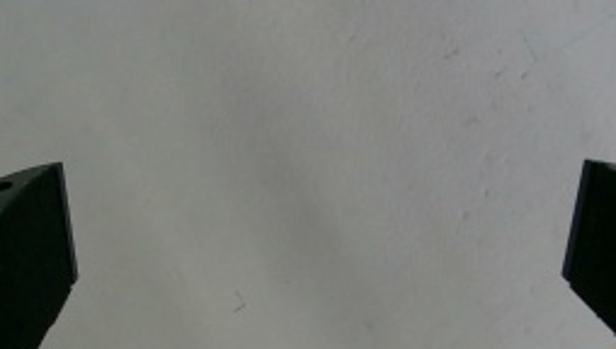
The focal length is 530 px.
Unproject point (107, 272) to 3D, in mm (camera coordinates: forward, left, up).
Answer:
(202, 78, -38)

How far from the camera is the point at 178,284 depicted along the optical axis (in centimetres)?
20.7

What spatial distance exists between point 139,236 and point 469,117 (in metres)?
0.136

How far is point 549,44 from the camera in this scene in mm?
210

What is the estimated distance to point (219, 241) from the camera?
20.6cm

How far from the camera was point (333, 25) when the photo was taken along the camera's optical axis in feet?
0.649

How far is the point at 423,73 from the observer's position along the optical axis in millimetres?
205

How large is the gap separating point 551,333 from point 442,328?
0.046 m

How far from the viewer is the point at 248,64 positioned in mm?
196

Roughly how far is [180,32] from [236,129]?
4.2cm

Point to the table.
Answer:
(294, 42)

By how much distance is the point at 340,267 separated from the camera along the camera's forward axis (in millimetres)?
214

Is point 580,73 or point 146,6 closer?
point 146,6

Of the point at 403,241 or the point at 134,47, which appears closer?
the point at 134,47

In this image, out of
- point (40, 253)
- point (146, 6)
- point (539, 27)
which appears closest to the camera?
point (40, 253)

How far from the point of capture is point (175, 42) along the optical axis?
19.1 cm

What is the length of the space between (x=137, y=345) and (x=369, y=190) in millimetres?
111

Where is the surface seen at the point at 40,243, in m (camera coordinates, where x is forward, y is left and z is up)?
(0.087, 0.046, -0.012)
